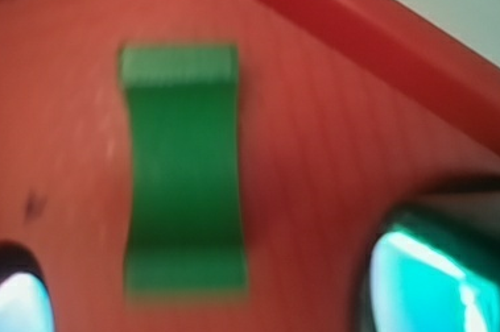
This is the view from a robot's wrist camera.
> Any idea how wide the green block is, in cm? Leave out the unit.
3.1
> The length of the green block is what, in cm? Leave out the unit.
7.3
